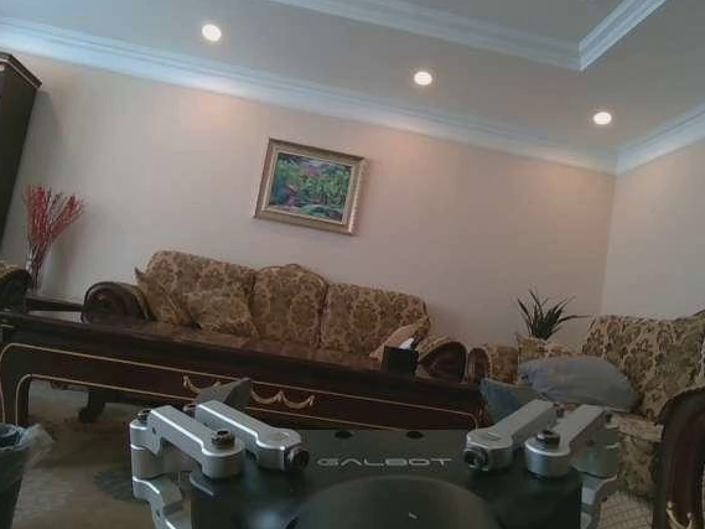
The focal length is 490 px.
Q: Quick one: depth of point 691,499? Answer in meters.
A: Its depth is about 1.319 meters.
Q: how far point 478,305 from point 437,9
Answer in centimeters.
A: 223.4 centimeters or so.
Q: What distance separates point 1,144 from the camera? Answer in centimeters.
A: Close to 343.1 centimeters.
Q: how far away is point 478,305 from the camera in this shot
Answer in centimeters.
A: Point 478,305 sits about 404.8 centimeters away.
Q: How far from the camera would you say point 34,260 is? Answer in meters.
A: 3.443 meters or so.
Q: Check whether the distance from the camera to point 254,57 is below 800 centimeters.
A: yes
